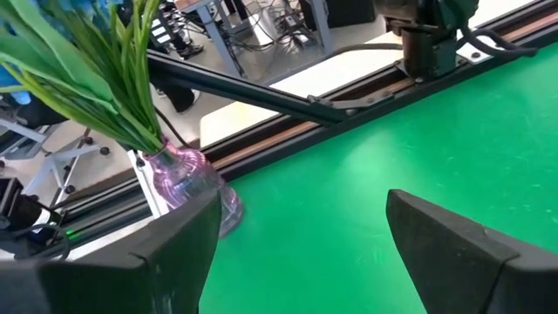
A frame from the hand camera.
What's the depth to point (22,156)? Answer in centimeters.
Around 206.0 centimeters.
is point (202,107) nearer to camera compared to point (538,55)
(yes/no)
No.
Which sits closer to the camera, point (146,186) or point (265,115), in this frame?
Point (146,186).
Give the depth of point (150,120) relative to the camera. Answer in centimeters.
Around 25.3 centimeters.
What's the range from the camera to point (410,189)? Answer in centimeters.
Around 29.0 centimeters.
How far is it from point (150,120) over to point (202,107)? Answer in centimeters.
Around 206.9 centimeters.
